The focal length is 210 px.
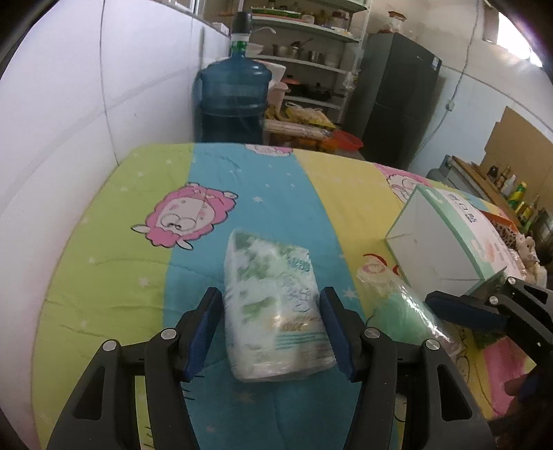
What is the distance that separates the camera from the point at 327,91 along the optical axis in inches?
58.60

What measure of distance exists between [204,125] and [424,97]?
189.9 cm

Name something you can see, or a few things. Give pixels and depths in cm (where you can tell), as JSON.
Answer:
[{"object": "carton", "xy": [446, 242], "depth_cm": 10.5}, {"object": "bag", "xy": [404, 312], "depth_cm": 8.9}, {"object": "tissue pack", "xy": [273, 305], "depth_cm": 9.4}, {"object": "blue water jug", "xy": [235, 90]}, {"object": "dark fridge", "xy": [397, 97], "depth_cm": 127.7}, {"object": "white wall", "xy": [69, 138]}]

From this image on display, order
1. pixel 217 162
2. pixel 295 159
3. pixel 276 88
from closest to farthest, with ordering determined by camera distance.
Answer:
pixel 217 162 → pixel 295 159 → pixel 276 88

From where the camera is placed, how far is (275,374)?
0.075 metres

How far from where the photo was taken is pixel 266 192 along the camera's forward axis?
0.196 m

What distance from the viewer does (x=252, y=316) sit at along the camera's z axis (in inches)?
3.53

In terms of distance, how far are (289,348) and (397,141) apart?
2.148 metres

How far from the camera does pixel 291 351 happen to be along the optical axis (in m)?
0.082

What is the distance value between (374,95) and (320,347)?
1910 mm

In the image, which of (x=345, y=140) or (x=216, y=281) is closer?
(x=216, y=281)

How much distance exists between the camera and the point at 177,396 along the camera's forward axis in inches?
1.73

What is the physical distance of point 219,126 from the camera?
0.707 m

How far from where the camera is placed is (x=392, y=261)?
161mm

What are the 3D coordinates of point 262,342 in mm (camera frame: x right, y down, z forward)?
(-4, 44, 83)

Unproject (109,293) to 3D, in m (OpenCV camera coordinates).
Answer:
(-0.112, 0.038, 0.111)

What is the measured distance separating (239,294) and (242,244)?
3.0 centimetres
